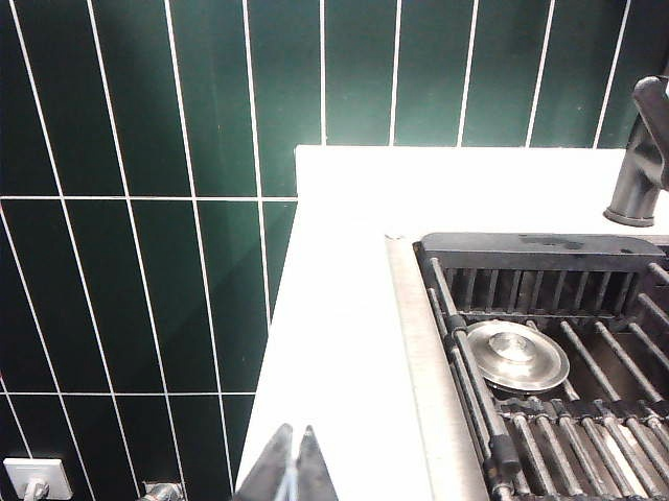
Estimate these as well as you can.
forward reach from fingertips to the round steel strainer lid: 22 centimetres
the round steel strainer lid left or right of hand: right
